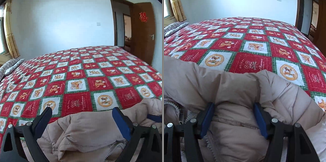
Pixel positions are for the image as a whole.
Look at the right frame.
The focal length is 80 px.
the spot at pixel (287, 24) depth from viewpoint (centimetres): 67
real distance the spot at pixel (228, 102) to the jacket at (194, 82) (centimetres): 6
the spot at pixel (286, 48) distance to camera (centimetres): 27
the spot at pixel (271, 48) distance to camera (centimetres): 25
d(the spot at pixel (287, 24), the spot at pixel (271, 48)) (centimetres): 76
the spot at pixel (169, 51) depth (centimetres): 30
depth at the jacket at (194, 82) (centimetres): 10
